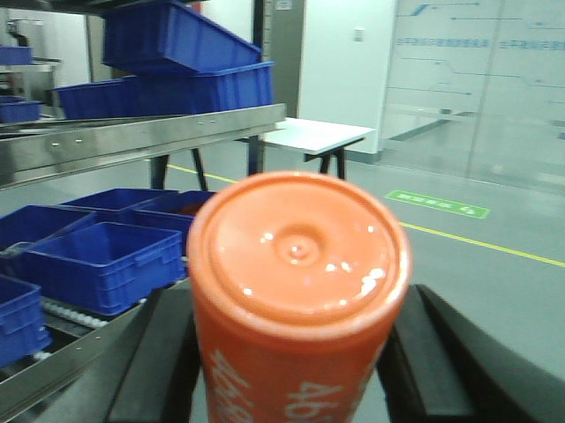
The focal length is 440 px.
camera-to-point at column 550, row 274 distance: 3.04 m
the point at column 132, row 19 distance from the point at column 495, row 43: 4.40 m
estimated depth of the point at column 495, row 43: 4.65 m
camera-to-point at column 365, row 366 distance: 0.08 m
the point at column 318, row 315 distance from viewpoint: 0.08 m
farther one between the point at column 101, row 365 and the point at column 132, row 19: The point at column 132, row 19
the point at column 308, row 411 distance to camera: 0.09 m
